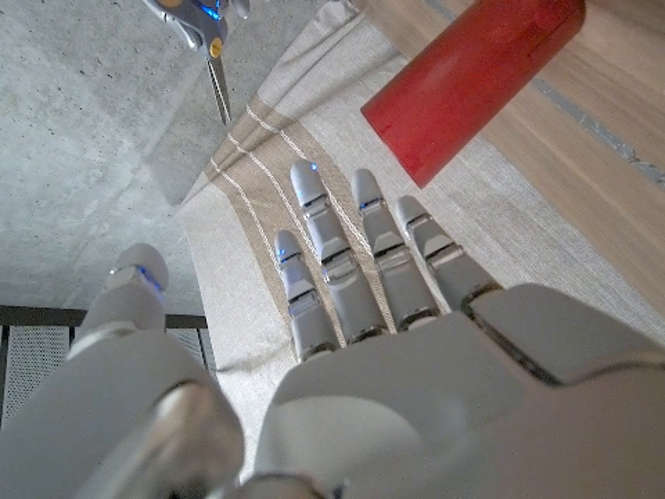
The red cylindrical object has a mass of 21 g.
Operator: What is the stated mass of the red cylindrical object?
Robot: 21 g
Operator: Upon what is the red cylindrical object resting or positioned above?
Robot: A grey and beige cloth
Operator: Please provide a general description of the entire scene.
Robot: A metallic grey robotic hand extends its fingers over a light cloth with a darker striped band. A red cylindrical object is at the upper right, and a scissor-like tool with grey handles is at the upper left. Grey concrete and a wood-grained surface are visible around the cloth.
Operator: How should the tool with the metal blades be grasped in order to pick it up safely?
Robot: By its handles, with the blades closed
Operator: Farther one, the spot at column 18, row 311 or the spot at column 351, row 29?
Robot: The spot at column 18, row 311.
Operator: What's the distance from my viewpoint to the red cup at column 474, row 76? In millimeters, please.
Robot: 202mm.
